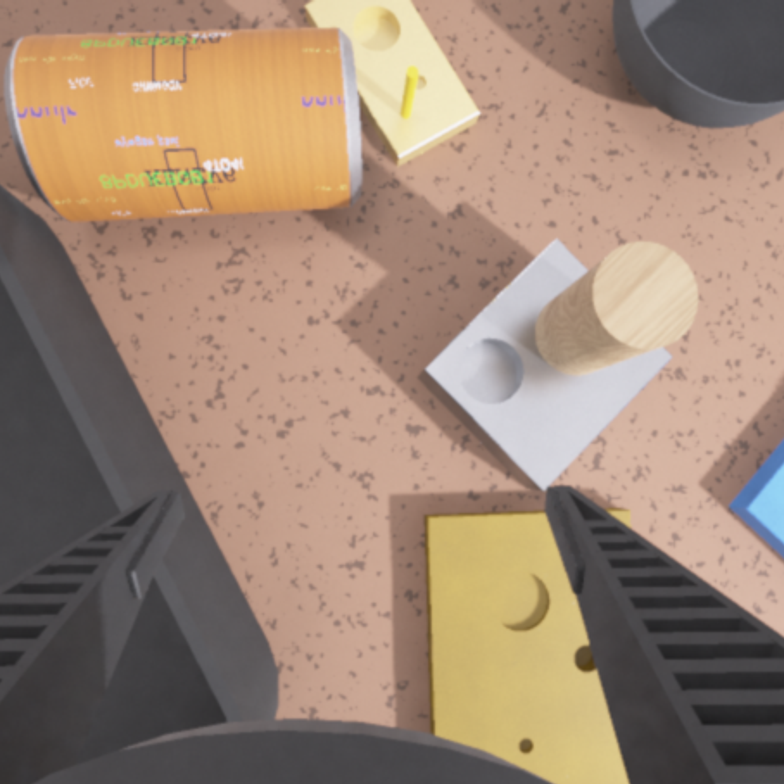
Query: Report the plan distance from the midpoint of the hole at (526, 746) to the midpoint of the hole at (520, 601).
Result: about 6.0 cm
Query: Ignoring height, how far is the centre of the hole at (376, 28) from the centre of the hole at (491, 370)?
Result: about 16.6 cm
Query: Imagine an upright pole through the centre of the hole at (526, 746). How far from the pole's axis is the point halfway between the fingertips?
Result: about 13.2 cm
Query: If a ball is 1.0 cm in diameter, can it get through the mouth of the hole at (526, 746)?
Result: no
